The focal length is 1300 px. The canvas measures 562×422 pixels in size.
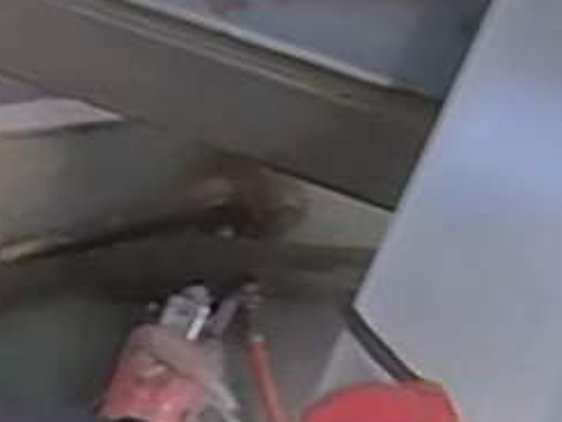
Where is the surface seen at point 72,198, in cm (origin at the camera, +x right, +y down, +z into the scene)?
(-19.3, -1.2, 119.0)

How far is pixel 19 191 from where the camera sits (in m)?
1.182

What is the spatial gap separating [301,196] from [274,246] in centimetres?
5.8

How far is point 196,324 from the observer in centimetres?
110.9

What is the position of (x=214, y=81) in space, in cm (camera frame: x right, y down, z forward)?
(-3.5, -6.7, 67.8)

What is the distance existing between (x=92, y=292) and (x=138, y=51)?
1.625 feet

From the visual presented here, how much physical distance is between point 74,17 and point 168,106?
7.1 cm

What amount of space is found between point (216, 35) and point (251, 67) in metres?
0.024

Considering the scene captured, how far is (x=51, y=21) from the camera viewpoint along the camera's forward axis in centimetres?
68.6

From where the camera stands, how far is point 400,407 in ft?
1.438

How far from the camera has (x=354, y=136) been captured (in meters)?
0.655

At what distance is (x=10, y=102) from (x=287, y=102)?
25.69 inches

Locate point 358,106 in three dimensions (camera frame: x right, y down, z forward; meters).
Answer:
(0.037, -0.051, 0.639)

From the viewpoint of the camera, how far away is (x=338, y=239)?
116.6 cm

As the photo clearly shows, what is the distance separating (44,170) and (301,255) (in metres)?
0.252

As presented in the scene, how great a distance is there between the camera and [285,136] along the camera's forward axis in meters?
0.686

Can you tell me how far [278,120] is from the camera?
677 mm

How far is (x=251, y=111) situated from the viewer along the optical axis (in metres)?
0.684
